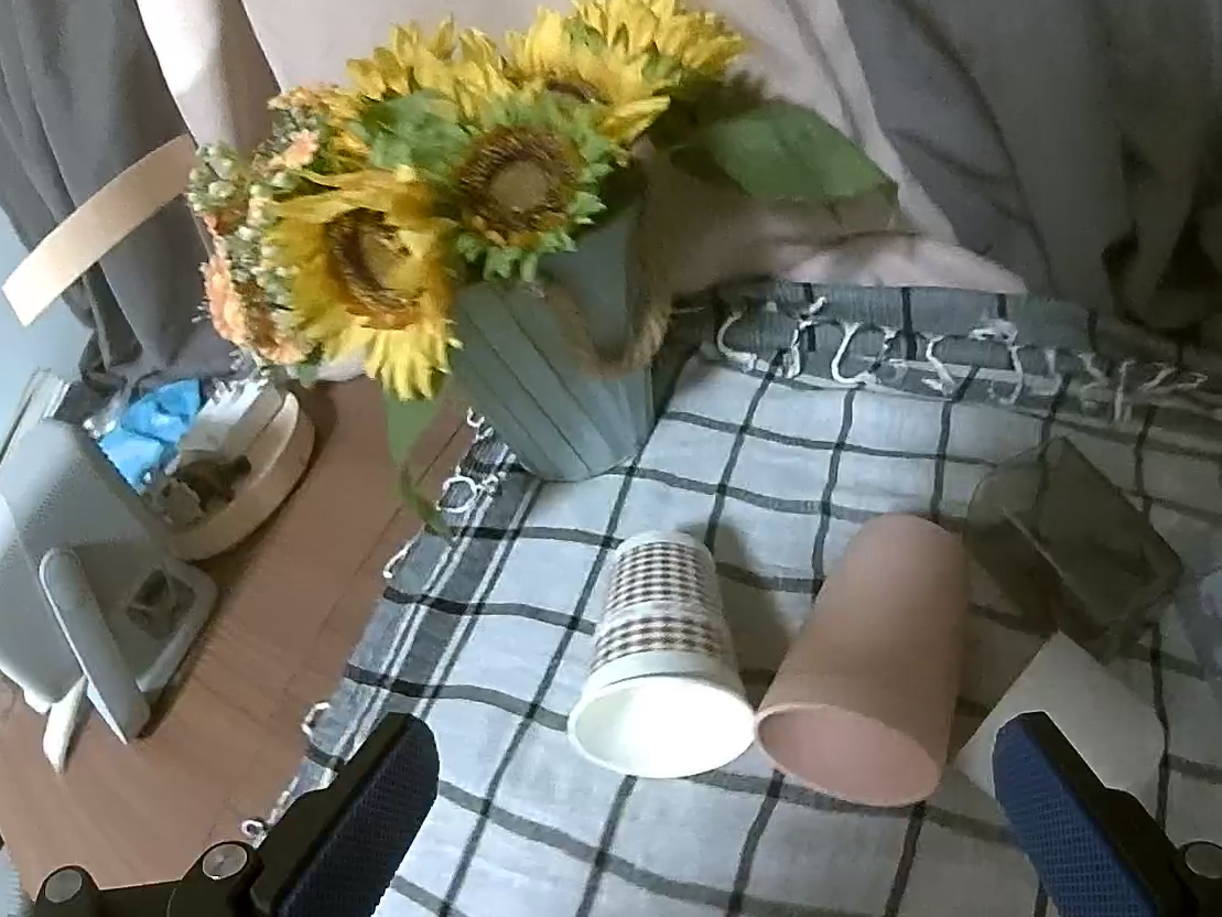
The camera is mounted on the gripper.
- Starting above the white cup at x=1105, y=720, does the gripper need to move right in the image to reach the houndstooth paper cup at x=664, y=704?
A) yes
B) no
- B
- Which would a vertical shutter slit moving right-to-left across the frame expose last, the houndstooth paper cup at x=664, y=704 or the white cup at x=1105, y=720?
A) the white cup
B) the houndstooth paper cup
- B
